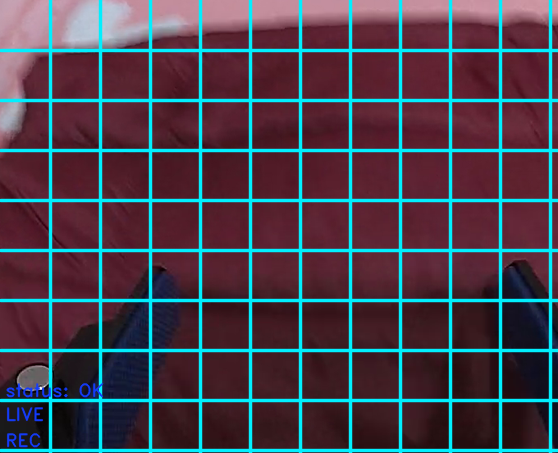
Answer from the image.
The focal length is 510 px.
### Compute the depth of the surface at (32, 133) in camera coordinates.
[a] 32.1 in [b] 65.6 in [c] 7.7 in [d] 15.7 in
c

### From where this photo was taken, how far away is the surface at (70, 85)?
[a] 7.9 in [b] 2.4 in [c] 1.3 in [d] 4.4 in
a

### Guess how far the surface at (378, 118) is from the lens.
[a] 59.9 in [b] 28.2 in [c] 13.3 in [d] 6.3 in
d

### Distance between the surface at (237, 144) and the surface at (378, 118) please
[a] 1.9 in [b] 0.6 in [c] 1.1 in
a

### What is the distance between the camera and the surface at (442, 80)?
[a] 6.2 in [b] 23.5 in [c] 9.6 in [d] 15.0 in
a

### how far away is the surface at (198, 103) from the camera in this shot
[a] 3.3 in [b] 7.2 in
b

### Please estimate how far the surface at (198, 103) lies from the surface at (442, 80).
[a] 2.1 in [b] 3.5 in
b

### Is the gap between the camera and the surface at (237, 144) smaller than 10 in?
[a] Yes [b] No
a

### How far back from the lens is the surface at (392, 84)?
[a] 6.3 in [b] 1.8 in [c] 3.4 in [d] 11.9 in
a

